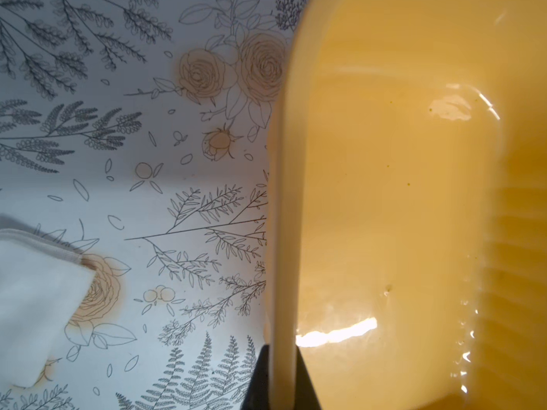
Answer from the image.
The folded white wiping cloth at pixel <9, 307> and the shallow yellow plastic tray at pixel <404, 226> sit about 22.5 cm from each other.
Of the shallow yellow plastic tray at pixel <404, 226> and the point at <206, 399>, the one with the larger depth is the point at <206, 399>.
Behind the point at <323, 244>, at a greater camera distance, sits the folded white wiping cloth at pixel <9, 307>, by 2.2 cm.
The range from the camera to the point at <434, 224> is 14.2 cm.
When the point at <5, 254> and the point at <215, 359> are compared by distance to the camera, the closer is the point at <5, 254>.
